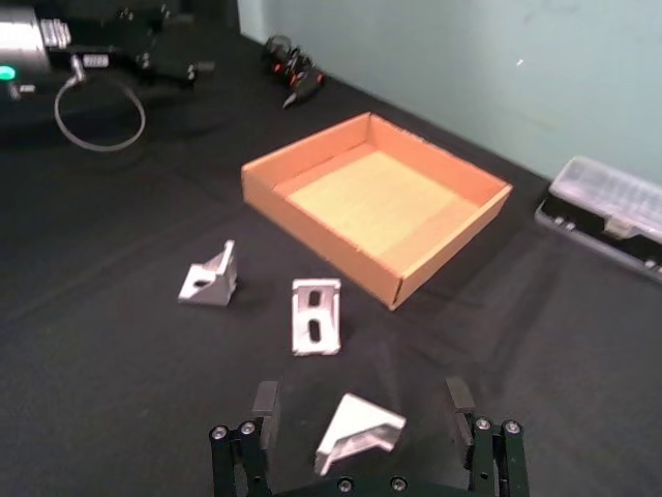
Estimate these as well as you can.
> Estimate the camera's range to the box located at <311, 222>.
Roughly 14.4 inches
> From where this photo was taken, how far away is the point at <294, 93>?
Roughly 23.2 inches
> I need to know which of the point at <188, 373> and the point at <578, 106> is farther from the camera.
The point at <578, 106>
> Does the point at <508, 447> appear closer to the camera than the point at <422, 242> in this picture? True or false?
True
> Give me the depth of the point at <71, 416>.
Roughly 10.1 inches
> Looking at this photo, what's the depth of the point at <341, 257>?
Roughly 14.1 inches
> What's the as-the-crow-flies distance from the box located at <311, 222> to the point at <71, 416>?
Roughly 8.9 inches
